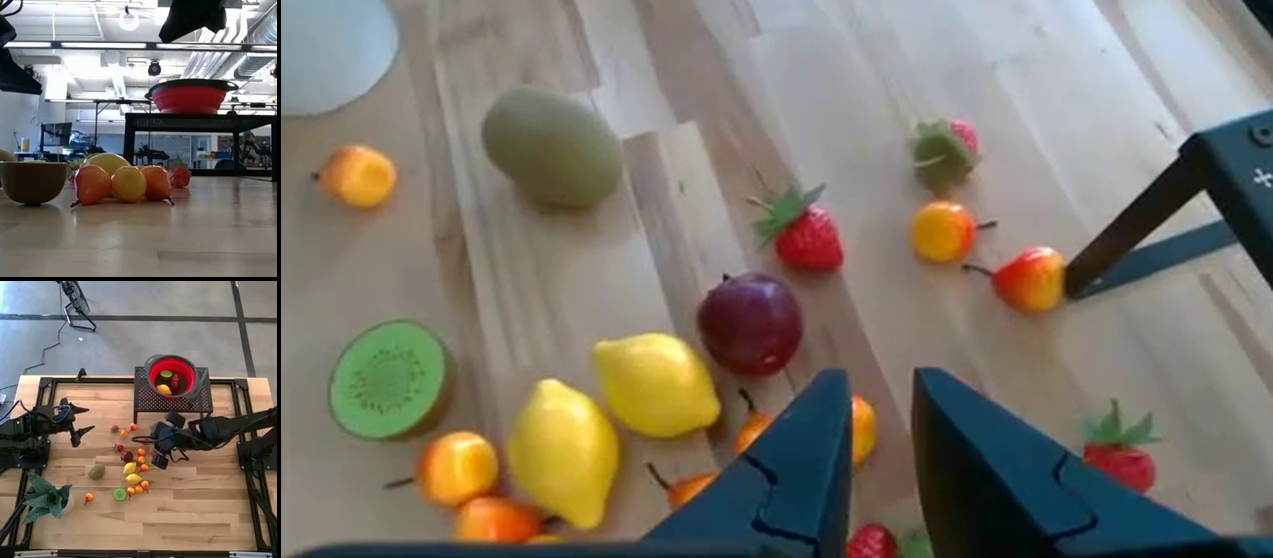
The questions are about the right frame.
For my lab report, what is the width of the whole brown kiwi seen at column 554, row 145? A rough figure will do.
roughly 7 centimetres
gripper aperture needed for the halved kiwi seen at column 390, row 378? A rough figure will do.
Approximately 5 centimetres.
